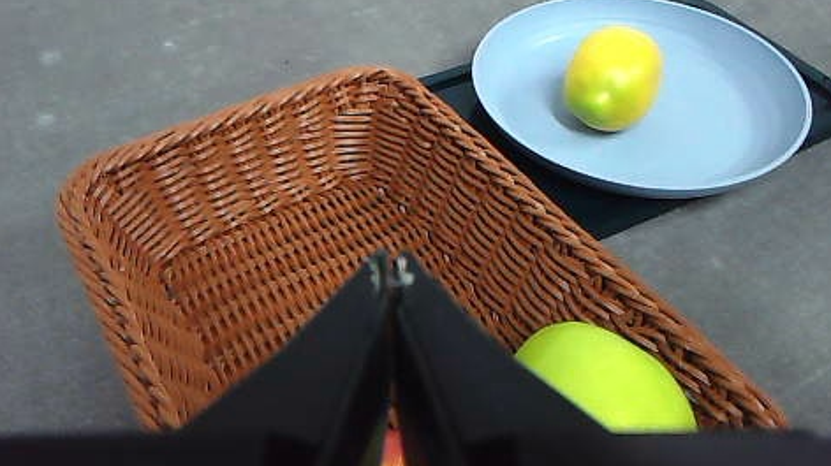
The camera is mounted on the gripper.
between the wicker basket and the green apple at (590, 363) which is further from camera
the wicker basket
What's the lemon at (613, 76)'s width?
about 53mm
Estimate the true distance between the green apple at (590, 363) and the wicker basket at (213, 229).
about 217mm
